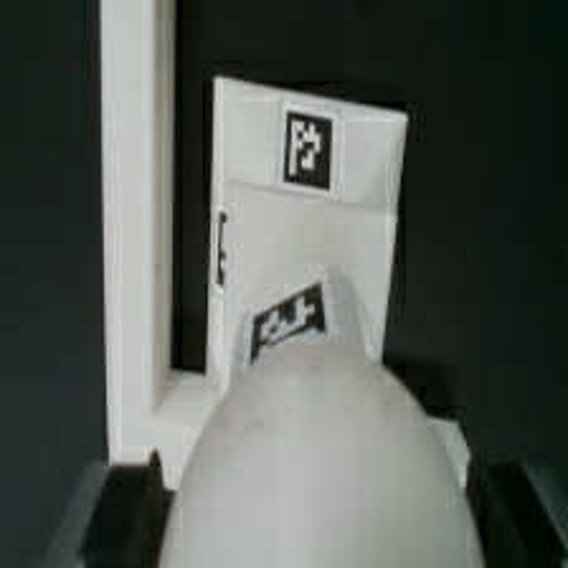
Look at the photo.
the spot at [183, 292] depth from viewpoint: 20.4 centimeters
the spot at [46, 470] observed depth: 22.2 centimeters
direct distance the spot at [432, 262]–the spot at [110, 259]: 15.1 centimeters
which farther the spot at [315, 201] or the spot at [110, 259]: the spot at [110, 259]
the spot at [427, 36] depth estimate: 18.2 centimeters
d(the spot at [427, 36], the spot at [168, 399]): 15.5 centimeters
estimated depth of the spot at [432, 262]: 20.0 centimeters
